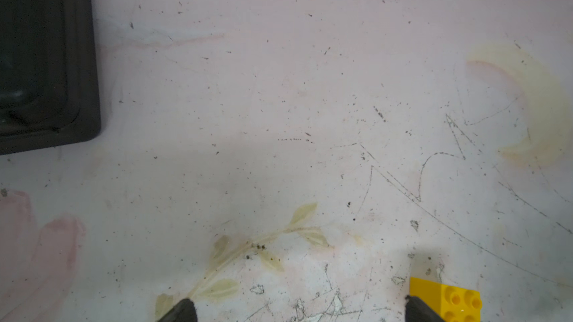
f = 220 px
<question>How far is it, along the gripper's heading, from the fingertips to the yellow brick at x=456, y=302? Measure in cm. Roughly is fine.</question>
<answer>~5 centimeters</answer>
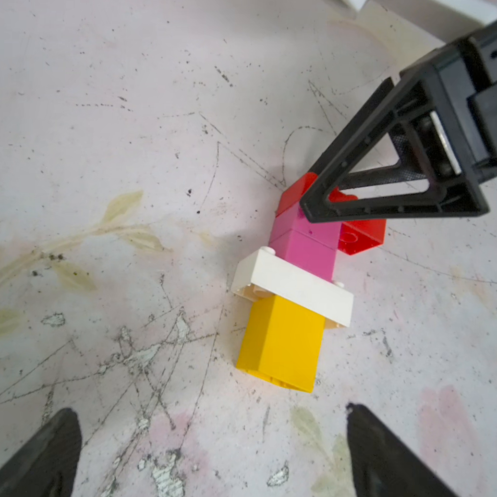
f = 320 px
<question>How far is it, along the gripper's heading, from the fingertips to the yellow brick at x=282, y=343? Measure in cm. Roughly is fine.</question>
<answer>~7 centimeters</answer>
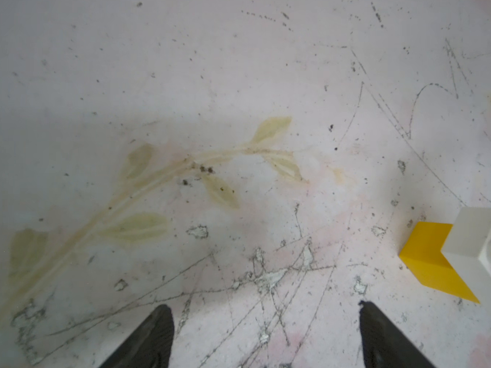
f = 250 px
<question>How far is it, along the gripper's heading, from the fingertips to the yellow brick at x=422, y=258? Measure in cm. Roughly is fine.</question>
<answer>~6 centimeters</answer>
